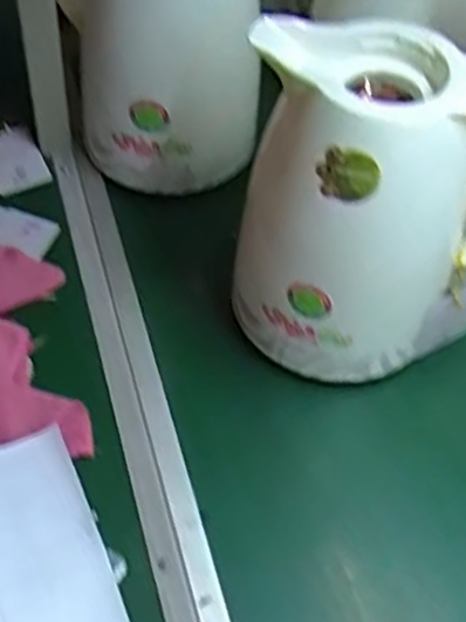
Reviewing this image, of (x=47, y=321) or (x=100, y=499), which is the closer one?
(x=100, y=499)

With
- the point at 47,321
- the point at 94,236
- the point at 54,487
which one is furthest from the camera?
the point at 94,236

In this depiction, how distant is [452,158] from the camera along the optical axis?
52.9cm

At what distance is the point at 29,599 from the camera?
52.2 cm

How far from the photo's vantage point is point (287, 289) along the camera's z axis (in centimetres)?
58.8

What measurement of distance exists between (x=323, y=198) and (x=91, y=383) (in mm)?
235

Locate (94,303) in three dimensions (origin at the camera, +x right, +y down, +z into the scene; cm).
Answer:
(-11.4, -0.6, 69.2)

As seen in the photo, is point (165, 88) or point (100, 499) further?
point (165, 88)

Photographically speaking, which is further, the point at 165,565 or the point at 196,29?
the point at 196,29

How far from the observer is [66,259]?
723 millimetres

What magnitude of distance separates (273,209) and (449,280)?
5.36 inches

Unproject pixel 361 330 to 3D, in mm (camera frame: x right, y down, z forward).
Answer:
(91, 14, 610)

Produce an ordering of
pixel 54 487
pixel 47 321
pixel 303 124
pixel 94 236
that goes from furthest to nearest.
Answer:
pixel 94 236
pixel 47 321
pixel 54 487
pixel 303 124

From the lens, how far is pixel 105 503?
583 mm

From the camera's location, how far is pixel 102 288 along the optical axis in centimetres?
70.1

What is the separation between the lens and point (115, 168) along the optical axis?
2.413 feet

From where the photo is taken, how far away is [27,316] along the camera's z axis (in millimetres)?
658

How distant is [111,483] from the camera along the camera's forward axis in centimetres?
58.9

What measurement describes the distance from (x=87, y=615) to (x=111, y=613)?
0.017 meters

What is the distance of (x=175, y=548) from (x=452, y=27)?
19.09 inches

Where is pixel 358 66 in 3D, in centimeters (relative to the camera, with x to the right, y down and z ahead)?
(7.9, -15.4, 54.2)

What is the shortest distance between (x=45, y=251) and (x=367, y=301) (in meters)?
0.290

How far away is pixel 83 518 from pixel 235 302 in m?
0.205
